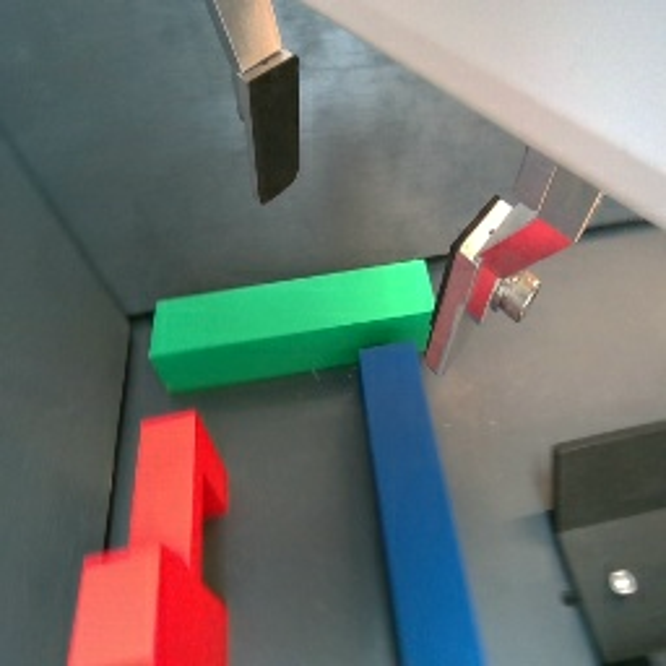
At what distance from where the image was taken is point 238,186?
0.323 meters

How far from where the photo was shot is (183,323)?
0.941ft

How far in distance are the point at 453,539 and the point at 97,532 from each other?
212 mm

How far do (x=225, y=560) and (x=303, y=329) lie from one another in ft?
0.395

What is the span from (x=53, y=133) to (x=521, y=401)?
1.248 ft

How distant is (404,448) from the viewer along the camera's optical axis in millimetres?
235

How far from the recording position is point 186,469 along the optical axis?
20.5 cm

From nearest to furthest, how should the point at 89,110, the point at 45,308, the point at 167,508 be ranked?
the point at 167,508
the point at 45,308
the point at 89,110

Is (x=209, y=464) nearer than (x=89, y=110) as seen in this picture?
Yes

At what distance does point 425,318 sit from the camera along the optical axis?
0.283 meters

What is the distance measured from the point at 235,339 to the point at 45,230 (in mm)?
163

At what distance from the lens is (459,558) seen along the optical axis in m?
0.207

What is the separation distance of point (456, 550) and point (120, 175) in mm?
309

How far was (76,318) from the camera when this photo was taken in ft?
0.964

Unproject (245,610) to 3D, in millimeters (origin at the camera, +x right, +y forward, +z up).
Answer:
(-46, 235, -120)

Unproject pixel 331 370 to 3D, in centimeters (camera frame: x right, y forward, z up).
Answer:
(0.5, 30.5, -1.9)

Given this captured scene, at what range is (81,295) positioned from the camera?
304 mm

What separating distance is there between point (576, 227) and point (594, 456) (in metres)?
0.183

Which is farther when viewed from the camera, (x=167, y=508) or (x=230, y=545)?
(x=230, y=545)

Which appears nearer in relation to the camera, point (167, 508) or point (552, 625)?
point (167, 508)

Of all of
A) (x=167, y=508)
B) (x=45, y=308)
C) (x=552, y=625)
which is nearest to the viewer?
(x=167, y=508)

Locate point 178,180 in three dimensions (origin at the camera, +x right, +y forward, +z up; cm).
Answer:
(-11.6, 32.0, 9.2)

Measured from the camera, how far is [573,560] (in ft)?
0.756
